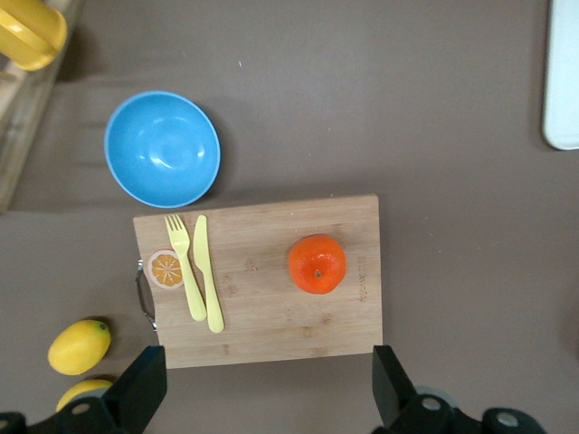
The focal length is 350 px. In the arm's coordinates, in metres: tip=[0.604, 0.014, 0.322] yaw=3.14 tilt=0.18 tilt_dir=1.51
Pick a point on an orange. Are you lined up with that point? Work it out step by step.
Orange: pixel (317, 261)
Going straight down, the gripper lands at: (286, 204)
Gap right in the image ≈ 0.037 m
Gap up in the image ≈ -0.059 m
Image right, in the arm's axes = (cos(yaw), sin(yaw)) = (cos(3.14), sin(3.14)) = (-1.000, 0.002)
Image up, in the arm's axes = (-sin(yaw), cos(yaw)) = (-0.002, -1.000)
Move = gap right × image right + gap up × image up = 0.037 × (-1.000, 0.002) + (-0.059) × (-0.002, -1.000) = (-0.037, 0.059) m
Target = tip + move = (0.604, 0.014) + (-0.037, 0.059) = (0.567, 0.073) m
Length of the move = √((-0.037)² + 0.059²) = 0.070 m
Lined up (within 0.02 m)? 0.070 ≥ 0.02, so no
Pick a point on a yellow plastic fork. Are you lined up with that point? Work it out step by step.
Yellow plastic fork: pixel (179, 239)
Going straight down, the gripper lands at: (286, 204)
Gap right in the image ≈ -0.144 m
Gap up in the image ≈ -0.043 m
Image right, in the arm's axes = (cos(yaw), sin(yaw)) = (cos(3.14), sin(3.14)) = (-1.000, 0.002)
Image up, in the arm's axes = (-sin(yaw), cos(yaw)) = (-0.002, -1.000)
Move = gap right × image right + gap up × image up = -0.144 × (-1.000, 0.002) + (-0.043) × (-0.002, -1.000) = (0.144, 0.043) m
Target = tip + move = (0.604, 0.014) + (0.144, 0.043) = (0.748, 0.057) m
Length of the move = √(0.144² + 0.043²) = 0.150 m
Lined up (within 0.02 m)? 0.150 ≥ 0.02, so no
